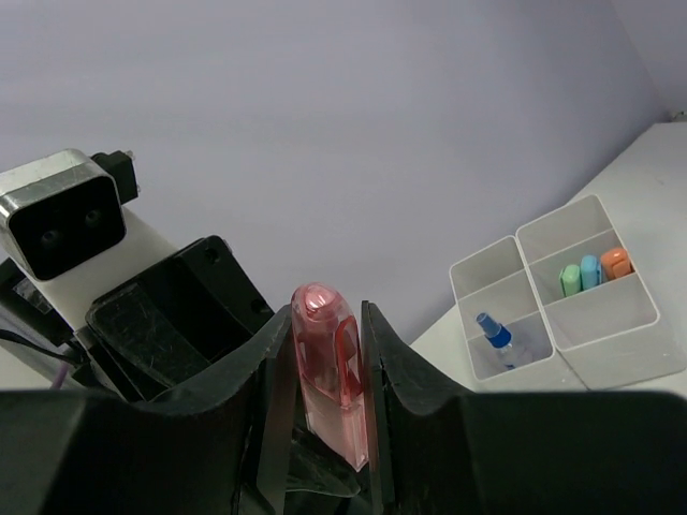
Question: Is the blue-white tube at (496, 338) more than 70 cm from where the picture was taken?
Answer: no

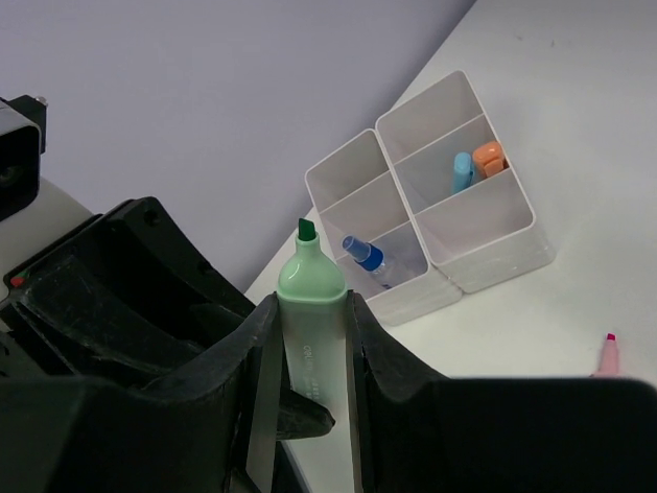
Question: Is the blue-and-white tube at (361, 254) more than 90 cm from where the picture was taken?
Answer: no

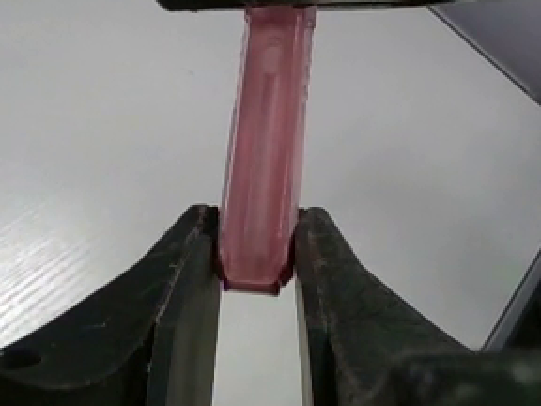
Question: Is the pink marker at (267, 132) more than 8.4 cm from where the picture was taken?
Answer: yes

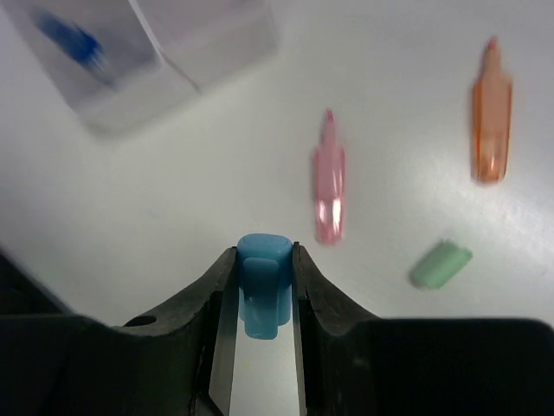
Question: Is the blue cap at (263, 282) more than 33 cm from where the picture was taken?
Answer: no

